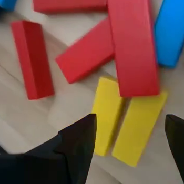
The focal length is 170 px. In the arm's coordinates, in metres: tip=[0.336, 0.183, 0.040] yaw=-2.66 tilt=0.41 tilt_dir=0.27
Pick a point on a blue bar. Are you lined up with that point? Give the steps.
Blue bar: pixel (176, 28)
Going straight down, the gripper lands at: (145, 103)
Error right in the picture: about 0.019 m
Error up in the picture: about 0.056 m
Picture right, in the arm's axes = (cos(yaw), sin(yaw)) = (cos(-2.66), sin(-2.66)) = (-0.886, -0.463)
Picture up, in the arm's axes = (-sin(yaw), cos(yaw)) = (0.463, -0.886)
Move = error right * picture right + error up * picture up = 0.019 * (-0.886, -0.463) + 0.056 * (0.463, -0.886) = (0.009, -0.058) m
New position = tip + move = (0.336, 0.183) + (0.009, -0.058) = (0.345, 0.125) m
Length of the move = sqrt(0.009^2 + (-0.058)^2) = 0.059 m
Lined up (within 0.02 m)? 0.059 >= 0.02, so no
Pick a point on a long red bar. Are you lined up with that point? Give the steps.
Long red bar: pixel (132, 45)
Going straight down, the gripper lands at: (145, 103)
Error right in the picture: about -0.009 m
Error up in the picture: about 0.045 m
Picture right, in the arm's axes = (cos(yaw), sin(yaw)) = (cos(-2.66), sin(-2.66)) = (-0.886, -0.463)
Picture up, in the arm's axes = (-sin(yaw), cos(yaw)) = (0.463, -0.886)
Move = error right * picture right + error up * picture up = -0.009 * (-0.886, -0.463) + 0.045 * (0.463, -0.886) = (0.029, -0.036) m
New position = tip + move = (0.336, 0.183) + (0.029, -0.036) = (0.365, 0.147) m
Length of the move = sqrt(0.029^2 + (-0.036)^2) = 0.046 m
Lined up (within 0.02 m)? 0.046 >= 0.02, so no
